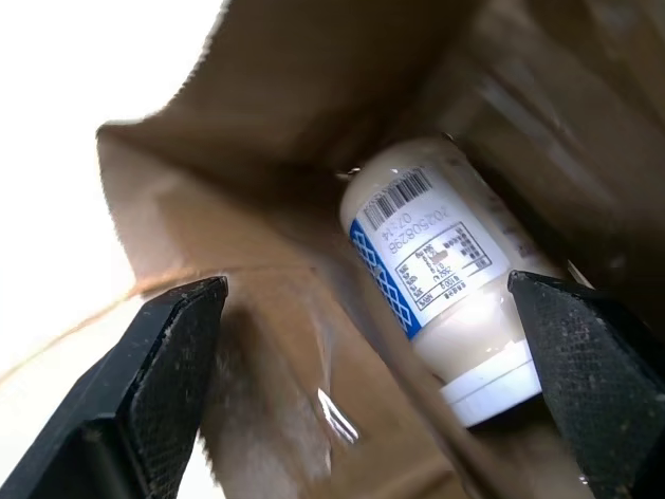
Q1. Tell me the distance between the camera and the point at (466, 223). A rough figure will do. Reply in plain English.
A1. 120 mm from the camera.

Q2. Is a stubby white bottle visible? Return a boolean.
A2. True

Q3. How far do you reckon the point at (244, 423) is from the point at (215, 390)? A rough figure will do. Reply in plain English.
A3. Roughly 10 mm.

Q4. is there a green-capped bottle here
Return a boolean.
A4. False

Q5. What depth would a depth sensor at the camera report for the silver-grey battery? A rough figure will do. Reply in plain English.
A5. I can't tell, because I don't see any silver-grey battery.

